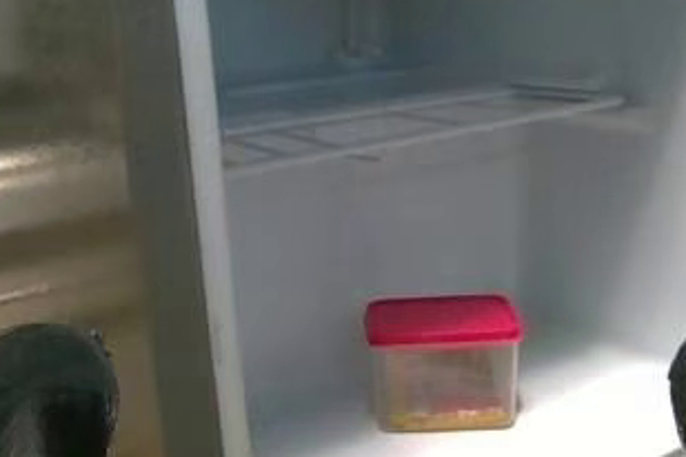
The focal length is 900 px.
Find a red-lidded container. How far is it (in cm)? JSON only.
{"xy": [445, 349], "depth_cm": 52.8}
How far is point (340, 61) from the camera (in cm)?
73.2
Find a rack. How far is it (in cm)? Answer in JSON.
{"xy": [283, 125], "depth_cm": 55.0}
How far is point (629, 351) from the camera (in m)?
0.614
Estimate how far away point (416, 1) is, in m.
0.725
